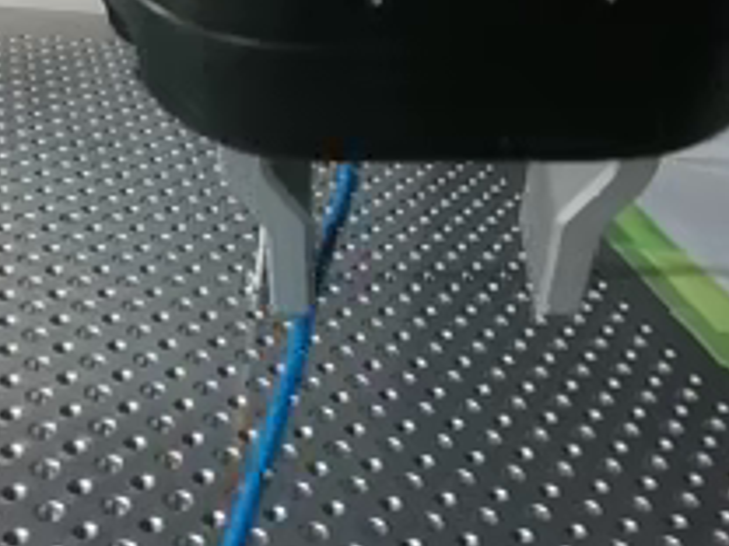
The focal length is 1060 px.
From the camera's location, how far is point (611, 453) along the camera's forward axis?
1.329 feet

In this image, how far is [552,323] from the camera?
1.587 feet

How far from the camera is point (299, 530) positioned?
1.128ft

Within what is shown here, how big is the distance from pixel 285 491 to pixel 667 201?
1.256ft

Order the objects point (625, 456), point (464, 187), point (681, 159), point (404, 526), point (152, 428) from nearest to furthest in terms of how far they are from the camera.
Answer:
point (404, 526) → point (152, 428) → point (625, 456) → point (464, 187) → point (681, 159)

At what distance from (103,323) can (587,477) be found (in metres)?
0.20

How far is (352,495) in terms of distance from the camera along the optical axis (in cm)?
35.9

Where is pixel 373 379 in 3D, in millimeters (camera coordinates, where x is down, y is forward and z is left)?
(42, 422, -3)

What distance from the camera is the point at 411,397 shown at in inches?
16.40

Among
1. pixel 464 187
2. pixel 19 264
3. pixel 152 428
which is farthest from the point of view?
pixel 464 187

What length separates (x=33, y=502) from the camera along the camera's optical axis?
0.33 m

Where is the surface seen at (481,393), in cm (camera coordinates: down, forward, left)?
(4.9, 43.1, -4.7)

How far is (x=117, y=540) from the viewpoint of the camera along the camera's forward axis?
0.32 meters

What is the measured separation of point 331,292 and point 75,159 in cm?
17.4

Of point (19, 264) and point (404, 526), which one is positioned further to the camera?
point (19, 264)

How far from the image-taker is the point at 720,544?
373 mm

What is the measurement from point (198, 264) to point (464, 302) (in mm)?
123

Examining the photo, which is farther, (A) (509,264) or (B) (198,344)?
(A) (509,264)

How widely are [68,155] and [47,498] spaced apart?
270 millimetres

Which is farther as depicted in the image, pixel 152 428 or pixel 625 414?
pixel 625 414

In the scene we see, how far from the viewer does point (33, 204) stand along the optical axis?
50.8 centimetres

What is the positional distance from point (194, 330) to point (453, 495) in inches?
5.21

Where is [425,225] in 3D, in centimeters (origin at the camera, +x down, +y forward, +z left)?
(-2.5, 55.7, -3.2)
